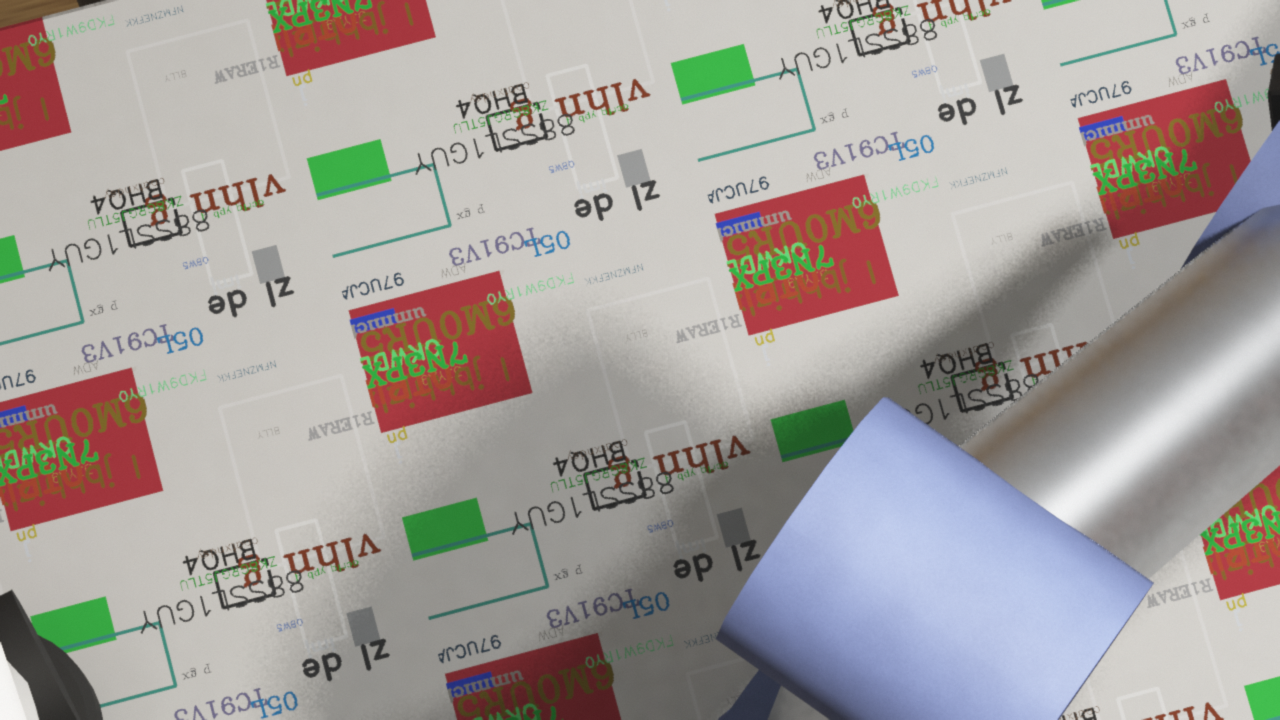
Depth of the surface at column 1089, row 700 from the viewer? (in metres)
2.12m
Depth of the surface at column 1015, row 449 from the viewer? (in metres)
1.68m
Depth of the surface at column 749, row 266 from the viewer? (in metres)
2.16m
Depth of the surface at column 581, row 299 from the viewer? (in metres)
2.16m
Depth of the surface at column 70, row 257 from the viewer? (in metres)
2.16m
